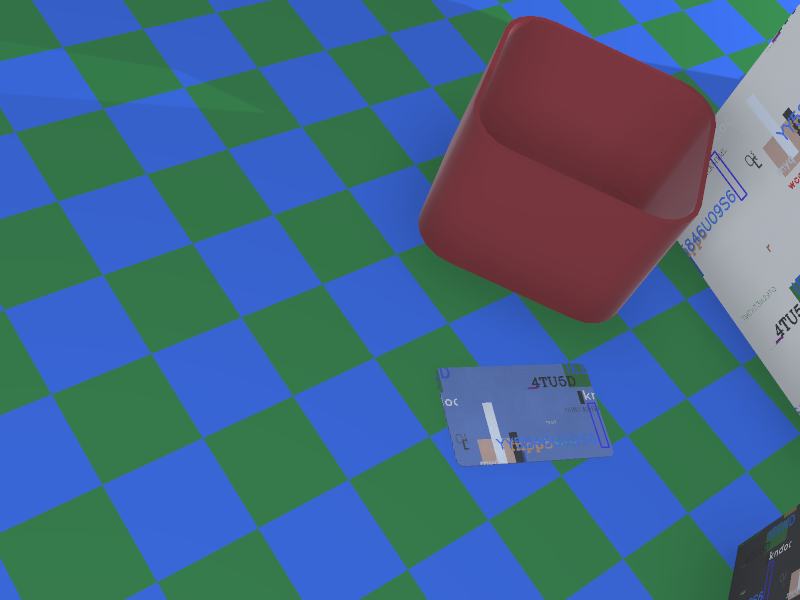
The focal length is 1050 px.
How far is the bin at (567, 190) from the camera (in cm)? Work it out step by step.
Physical span: about 14.3 cm
Opposite edges: (519, 294), (630, 57)
Span in pixels = sqrt((630 - 519)^2 + (294 - 57)^2) = 262 px
Depth = focal length * physical span / span in pixels = 1050 * 14.3 / 262 = 57.3 cm
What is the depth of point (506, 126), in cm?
62.7
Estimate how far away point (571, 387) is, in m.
0.543
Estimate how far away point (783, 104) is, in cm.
54.1
